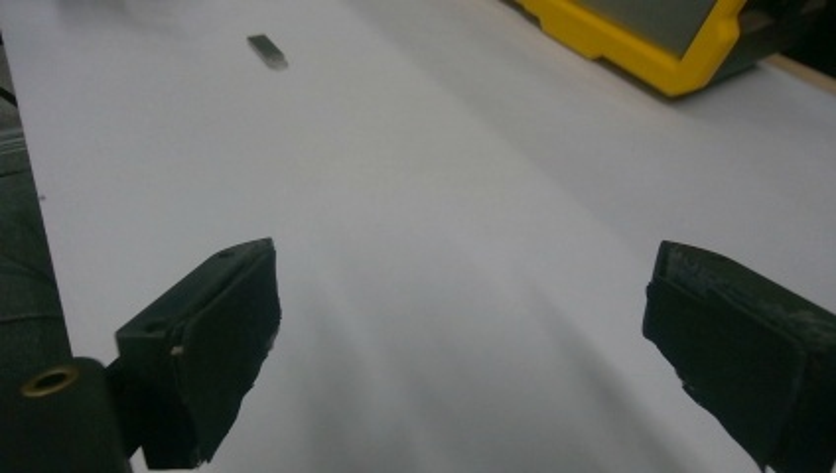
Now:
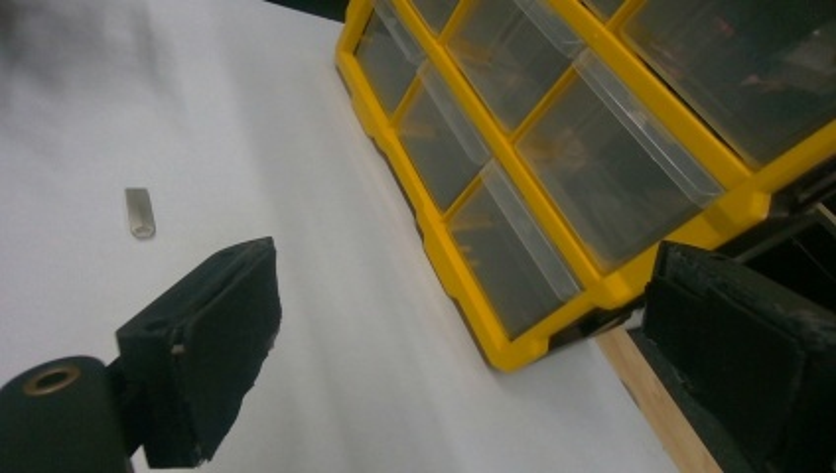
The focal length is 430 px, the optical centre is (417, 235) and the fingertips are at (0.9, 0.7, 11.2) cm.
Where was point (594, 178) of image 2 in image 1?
out of view
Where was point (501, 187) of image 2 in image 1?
out of view
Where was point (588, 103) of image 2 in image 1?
out of view
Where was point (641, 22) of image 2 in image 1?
out of view
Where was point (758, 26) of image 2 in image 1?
out of view
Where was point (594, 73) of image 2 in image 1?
out of view
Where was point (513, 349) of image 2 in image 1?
[691, 57]
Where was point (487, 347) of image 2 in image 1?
[658, 78]
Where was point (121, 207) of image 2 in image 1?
[250, 51]
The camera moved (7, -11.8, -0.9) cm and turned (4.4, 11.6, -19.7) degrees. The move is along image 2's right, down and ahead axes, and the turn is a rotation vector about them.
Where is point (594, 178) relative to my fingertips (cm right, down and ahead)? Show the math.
In image 1: out of view, so can't triangulate
Depth by eye ≈ 27.0 cm
Right of the camera = (x − centre x) × depth / focal length = (594 − 417) × 27.0 / 430 = 11.1 cm
Down from the camera = (y − centre y) × depth / focal length = (178 − 235) × 27.0 / 430 = -3.6 cm
From the fingertips = (right, down, depth) − fingertips = (11.1, -3.6, 27.0) − (0.9, 0.7, 11.2) = (10.2, -4.3, 15.8) cm
Between the fingers? no
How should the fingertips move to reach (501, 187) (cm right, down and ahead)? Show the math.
In image 1: out of view, so can't triangulate
Depth by eye ≈ 31.3 cm
Right of the camera = (x − centre x) × depth / focal length = (501 − 417) × 31.3 / 430 = 6.1 cm
Down from the camera = (y − centre y) × depth / focal length = (187 − 235) × 31.3 / 430 = -3.5 cm
From the fingertips = (right, down, depth) − fingertips = (6.1, -3.5, 31.3) − (0.9, 0.7, 11.2) = (5.2, -4.2, 20.1) cm
Between the fingers? no
